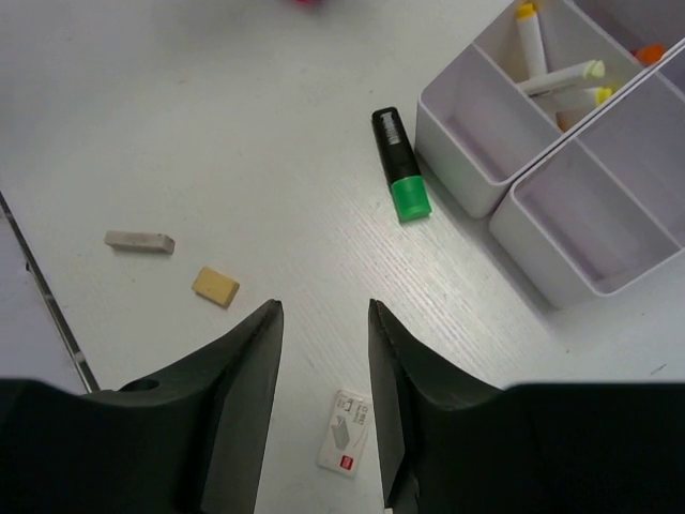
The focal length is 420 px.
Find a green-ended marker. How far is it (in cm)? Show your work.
Location: (412, 206)
Edges: (385, 168), (415, 159)
Size in pixels = sqrt((415 - 385)^2 + (168 - 159)^2) = 31 px
Real size: about 2.7 cm
Distance = focal length * real size / size in pixels = 420 * 2.7 / 31 = 36.6 cm
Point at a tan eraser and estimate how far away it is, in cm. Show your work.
Location: (212, 286)
Edges: (197, 277), (233, 296)
Size in pixels = sqrt((233 - 197)^2 + (296 - 277)^2) = 41 px
Real size: about 3.5 cm
Distance = focal length * real size / size in pixels = 420 * 3.5 / 41 = 35.9 cm
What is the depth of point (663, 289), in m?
0.324
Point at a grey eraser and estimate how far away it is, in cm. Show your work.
Location: (126, 241)
Edges: (104, 239), (173, 244)
Size in pixels = sqrt((173 - 104)^2 + (244 - 239)^2) = 69 px
Real size: about 5.9 cm
Distance = focal length * real size / size in pixels = 420 * 5.9 / 69 = 35.9 cm
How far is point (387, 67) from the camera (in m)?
0.395
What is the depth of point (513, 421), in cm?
3.5
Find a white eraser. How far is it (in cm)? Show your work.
Location: (340, 450)
Edges: (335, 471), (358, 395)
Size in pixels = sqrt((358 - 335)^2 + (471 - 395)^2) = 79 px
Real size: about 5.6 cm
Distance = focal length * real size / size in pixels = 420 * 5.6 / 79 = 29.8 cm
